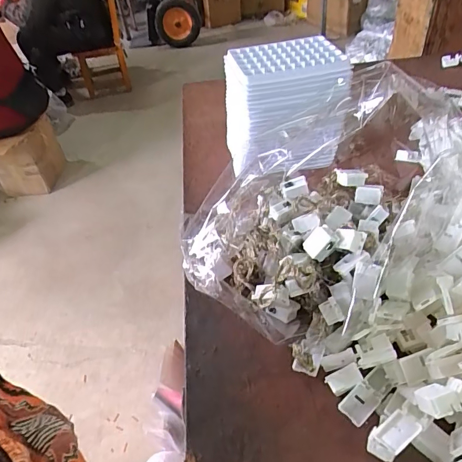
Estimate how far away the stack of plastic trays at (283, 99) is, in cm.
51.2
